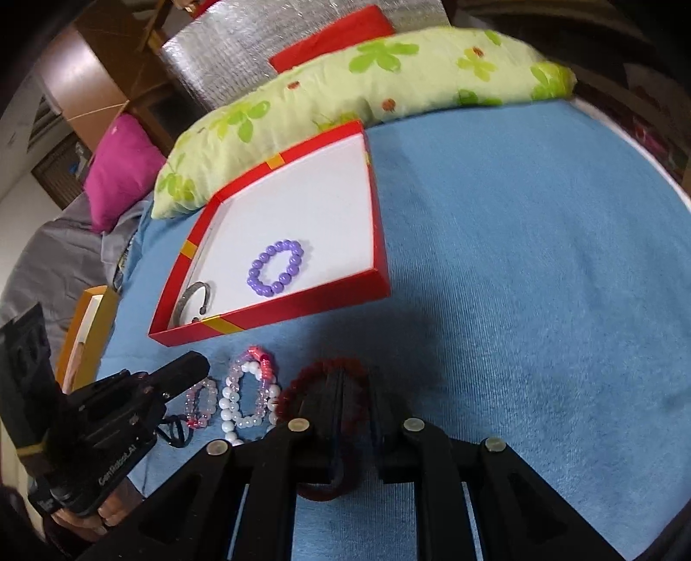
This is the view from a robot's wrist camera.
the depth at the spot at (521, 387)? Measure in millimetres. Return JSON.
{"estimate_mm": 111}
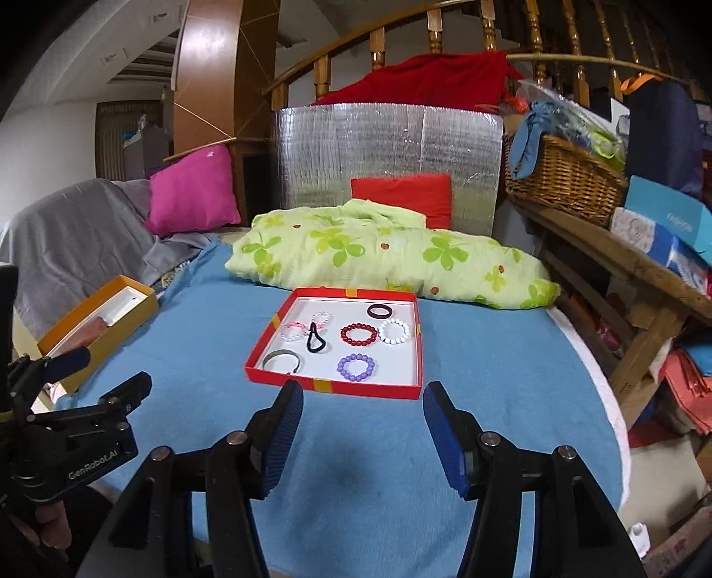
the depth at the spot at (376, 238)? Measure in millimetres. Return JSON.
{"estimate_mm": 614}
